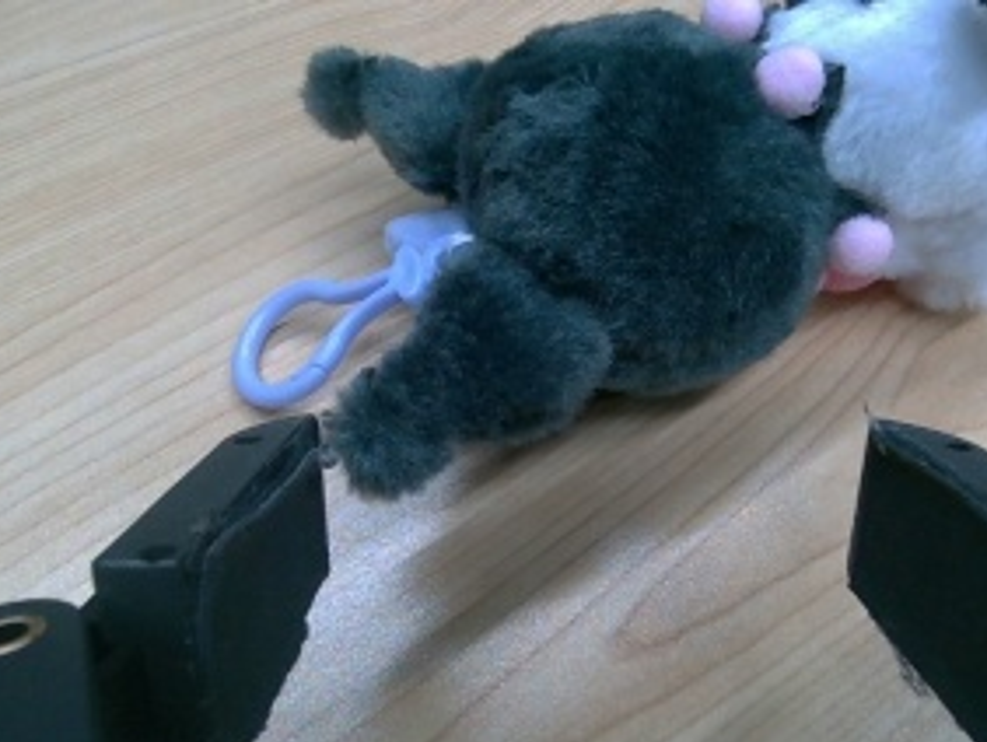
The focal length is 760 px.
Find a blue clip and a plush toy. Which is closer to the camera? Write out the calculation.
Blue clip: pixel (421, 236), depth ≈ 14.0 cm
Plush toy: pixel (649, 197), depth ≈ 10.6 cm
Comparison: 10.6 < 14.0
Answer: plush toy
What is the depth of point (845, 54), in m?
0.112
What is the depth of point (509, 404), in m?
0.103
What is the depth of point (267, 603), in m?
0.081
